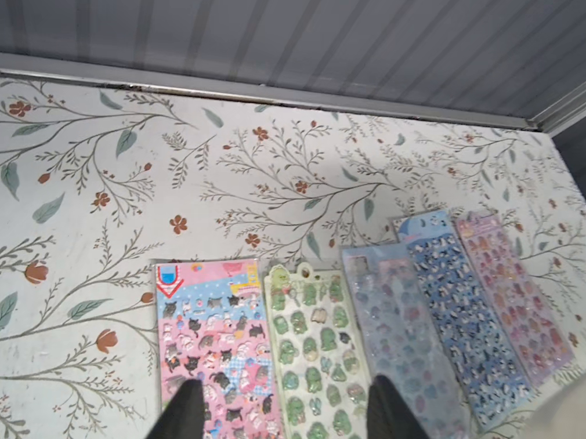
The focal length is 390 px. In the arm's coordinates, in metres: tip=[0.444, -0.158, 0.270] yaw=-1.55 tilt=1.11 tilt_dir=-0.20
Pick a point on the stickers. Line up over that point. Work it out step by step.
Stickers: at (315, 358)
Going straight down, the gripper lands at: (150, 438)
Gap right in the image ≈ 0.137 m
Gap up in the image ≈ 0.060 m
Image right, in the arm's axes = (cos(yaw), sin(yaw)) = (cos(-1.55), sin(-1.55)) = (0.021, -1.000)
Image up, in the arm's axes = (-sin(yaw), cos(yaw)) = (1.000, 0.021)
Move = gap right × image right + gap up × image up = 0.137 × (0.021, -1.000) + 0.060 × (1.000, 0.021) = (0.063, -0.136) m
New position = tip + move = (0.444, -0.158) + (0.063, -0.136) = (0.507, -0.294) m
Distance to move = √(0.063² + (-0.136)²) = 0.150 m
Lined up already (within 0.02 m)? 0.150 ≥ 0.02, so no
